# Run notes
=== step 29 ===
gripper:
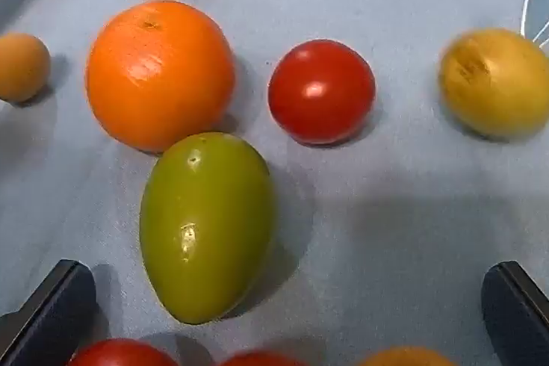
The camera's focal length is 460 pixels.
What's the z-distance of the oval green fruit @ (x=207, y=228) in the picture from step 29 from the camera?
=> 0.095 metres
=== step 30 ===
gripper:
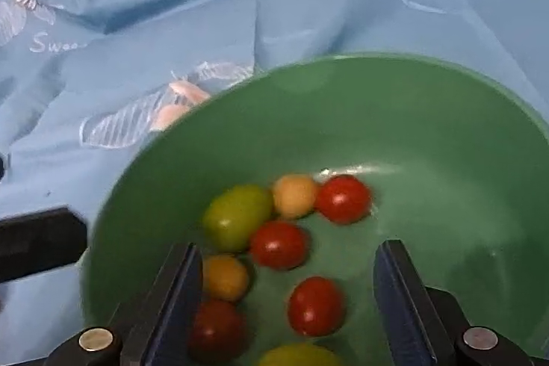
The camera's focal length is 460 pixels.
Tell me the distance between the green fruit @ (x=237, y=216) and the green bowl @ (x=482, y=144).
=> 0.135 metres
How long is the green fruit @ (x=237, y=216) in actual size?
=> 0.044 metres
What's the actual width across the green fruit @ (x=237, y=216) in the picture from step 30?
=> 0.030 metres
